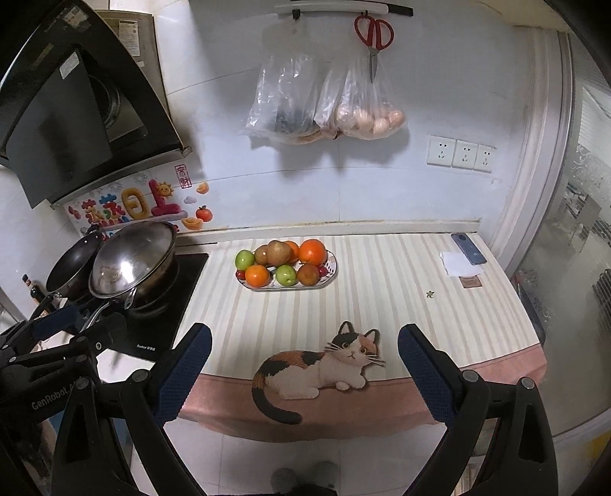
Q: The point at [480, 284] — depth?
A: 56.0 centimetres.
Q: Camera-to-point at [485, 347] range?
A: 41.9 centimetres.
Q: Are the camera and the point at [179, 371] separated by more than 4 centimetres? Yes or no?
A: Yes.
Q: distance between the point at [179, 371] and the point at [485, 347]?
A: 62.5 centimetres.
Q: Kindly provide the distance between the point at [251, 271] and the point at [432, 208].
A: 60.5 centimetres.
